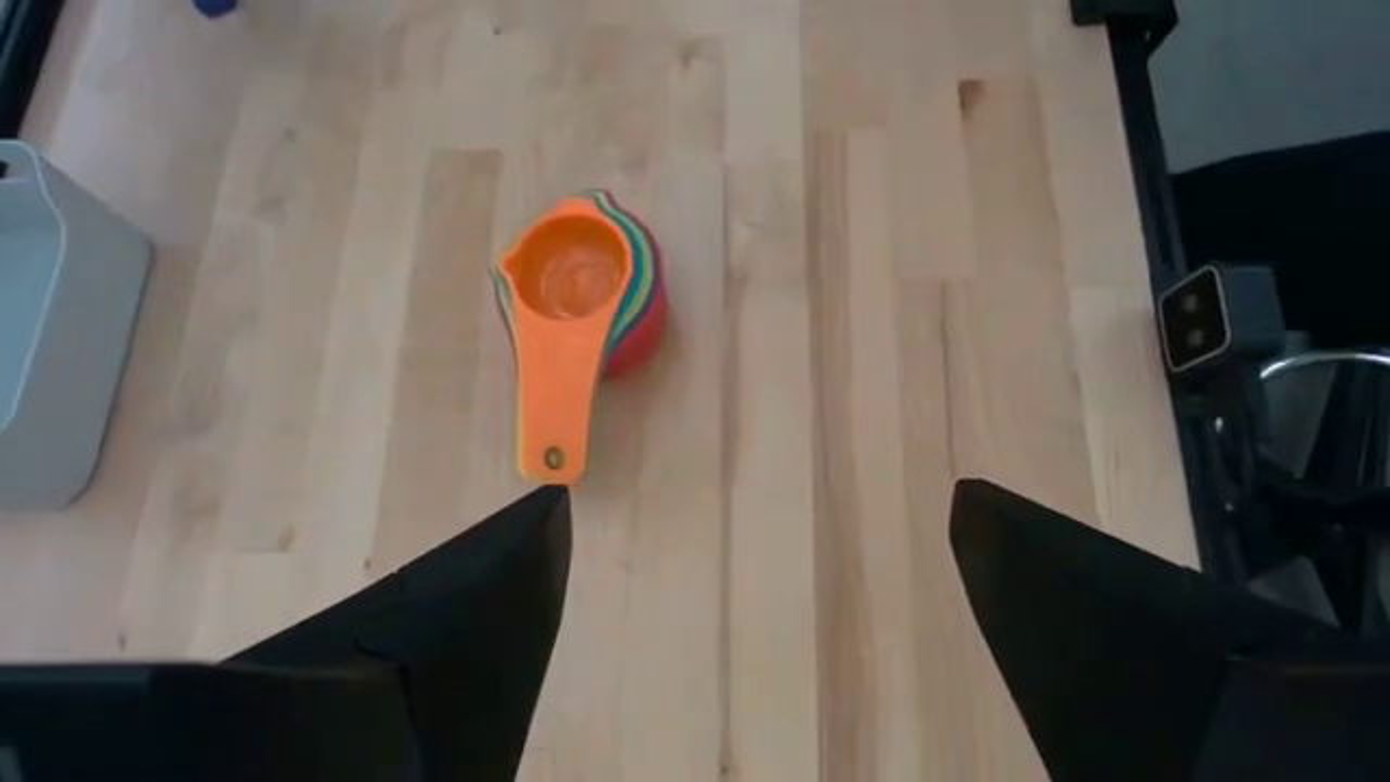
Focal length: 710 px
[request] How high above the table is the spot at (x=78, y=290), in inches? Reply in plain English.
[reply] It's 1.7 inches up.
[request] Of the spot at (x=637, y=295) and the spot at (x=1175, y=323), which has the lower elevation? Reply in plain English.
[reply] The spot at (x=1175, y=323) is lower.
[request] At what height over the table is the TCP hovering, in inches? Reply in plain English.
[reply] The tips are 10.1 inches up.
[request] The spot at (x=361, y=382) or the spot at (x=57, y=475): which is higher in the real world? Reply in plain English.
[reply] It's the spot at (x=57, y=475).
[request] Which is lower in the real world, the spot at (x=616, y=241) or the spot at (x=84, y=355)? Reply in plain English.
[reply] It's the spot at (x=84, y=355).
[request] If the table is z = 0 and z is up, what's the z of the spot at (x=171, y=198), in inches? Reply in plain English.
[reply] Its height is 0.0 inches.
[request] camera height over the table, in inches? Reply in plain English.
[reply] It's 14.4 inches up.
